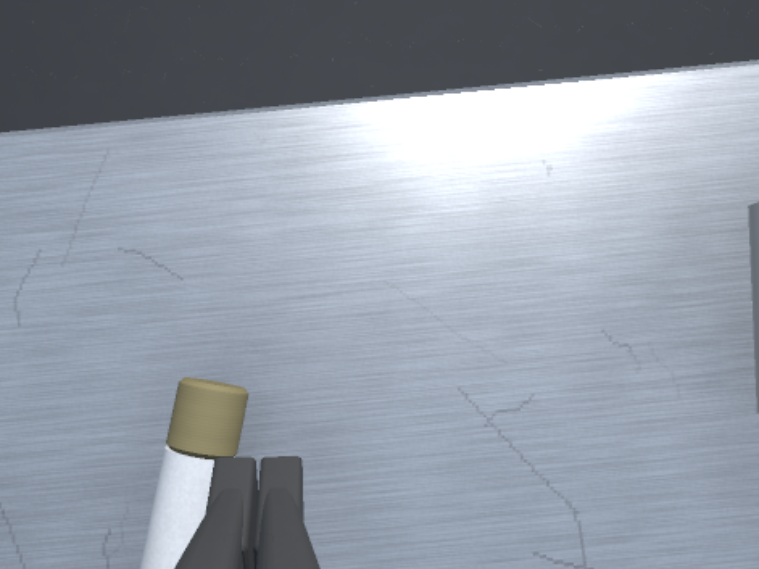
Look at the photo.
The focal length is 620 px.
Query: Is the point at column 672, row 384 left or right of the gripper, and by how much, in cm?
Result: 8.8 centimeters to the right.
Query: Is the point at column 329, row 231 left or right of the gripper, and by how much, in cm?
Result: 1.4 centimeters to the right.
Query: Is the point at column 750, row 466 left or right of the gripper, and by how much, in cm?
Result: 10.3 centimeters to the right.
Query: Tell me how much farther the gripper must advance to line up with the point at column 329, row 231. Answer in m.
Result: 0.046 meters.
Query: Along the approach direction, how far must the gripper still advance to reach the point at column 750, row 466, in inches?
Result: 0.5 inches.
